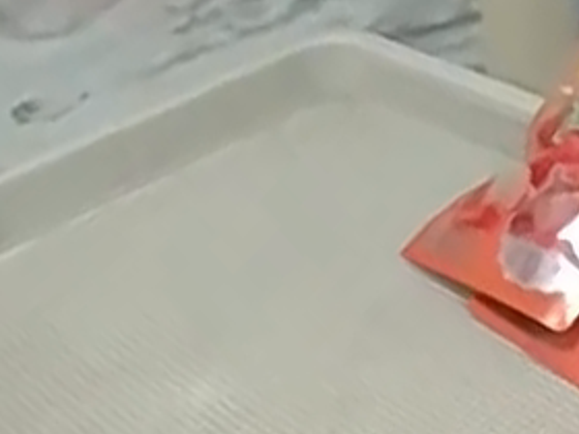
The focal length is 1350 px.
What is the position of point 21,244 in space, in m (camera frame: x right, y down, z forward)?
(-0.176, 0.020, 0.937)

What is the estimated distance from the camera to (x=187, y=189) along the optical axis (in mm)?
1034

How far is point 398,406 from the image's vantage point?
756 millimetres

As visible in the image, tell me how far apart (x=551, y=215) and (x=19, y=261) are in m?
0.37

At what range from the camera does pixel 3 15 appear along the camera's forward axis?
1.37m

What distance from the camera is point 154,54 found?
123.7 centimetres

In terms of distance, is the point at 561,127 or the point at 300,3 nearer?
the point at 561,127

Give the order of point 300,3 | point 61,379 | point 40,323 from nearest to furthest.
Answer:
1. point 61,379
2. point 40,323
3. point 300,3

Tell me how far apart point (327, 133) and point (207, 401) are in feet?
1.27

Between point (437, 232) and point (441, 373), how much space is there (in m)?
0.10

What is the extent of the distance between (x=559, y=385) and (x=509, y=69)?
418mm

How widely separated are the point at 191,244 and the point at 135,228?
5.7cm

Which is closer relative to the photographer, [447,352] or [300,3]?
[447,352]

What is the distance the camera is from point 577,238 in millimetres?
768

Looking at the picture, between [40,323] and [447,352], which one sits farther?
[40,323]

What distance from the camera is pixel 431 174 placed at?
1.14 m

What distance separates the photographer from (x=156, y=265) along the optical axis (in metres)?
1.05

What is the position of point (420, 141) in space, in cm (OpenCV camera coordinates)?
(10.9, -6.3, 112.6)

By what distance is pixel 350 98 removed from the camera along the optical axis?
3.539 ft

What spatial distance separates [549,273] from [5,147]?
57.8cm

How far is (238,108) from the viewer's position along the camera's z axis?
1.03 meters

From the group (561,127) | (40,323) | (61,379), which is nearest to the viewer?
(61,379)

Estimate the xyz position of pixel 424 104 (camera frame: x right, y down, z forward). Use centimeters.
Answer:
(11.0, -9.2, 110.6)
